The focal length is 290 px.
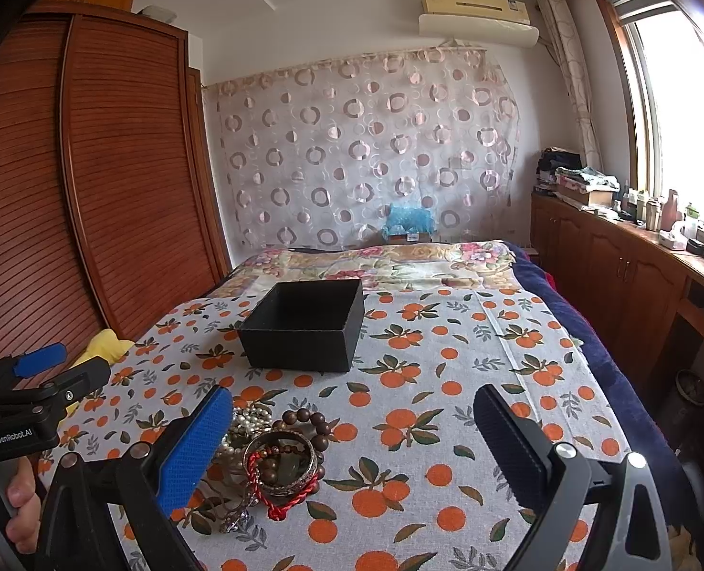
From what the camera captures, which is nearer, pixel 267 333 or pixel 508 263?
pixel 267 333

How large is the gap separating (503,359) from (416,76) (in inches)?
83.12

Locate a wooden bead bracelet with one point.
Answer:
(308, 422)

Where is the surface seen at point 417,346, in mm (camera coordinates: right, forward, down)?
(79, 344, 73)

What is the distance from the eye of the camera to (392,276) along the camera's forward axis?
1.261 m

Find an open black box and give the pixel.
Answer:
(303, 324)

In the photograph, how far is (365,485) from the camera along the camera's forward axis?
0.621ft

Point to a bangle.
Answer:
(282, 464)

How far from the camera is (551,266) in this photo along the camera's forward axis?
5.482 feet

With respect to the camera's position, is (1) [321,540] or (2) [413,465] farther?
(2) [413,465]

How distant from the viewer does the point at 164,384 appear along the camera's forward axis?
31.8cm

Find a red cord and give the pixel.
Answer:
(278, 513)

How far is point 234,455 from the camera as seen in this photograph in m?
0.207

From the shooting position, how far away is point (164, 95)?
3.005ft

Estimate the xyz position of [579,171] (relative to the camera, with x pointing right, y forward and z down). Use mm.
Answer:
(1337, 1256, -707)

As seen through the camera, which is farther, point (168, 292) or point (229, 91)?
point (229, 91)

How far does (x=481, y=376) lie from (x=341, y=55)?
2.271 metres

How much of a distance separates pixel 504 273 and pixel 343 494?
1201 mm

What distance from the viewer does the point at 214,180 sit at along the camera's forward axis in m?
2.155

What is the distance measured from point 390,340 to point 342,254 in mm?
1201

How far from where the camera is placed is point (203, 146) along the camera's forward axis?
194.5 centimetres
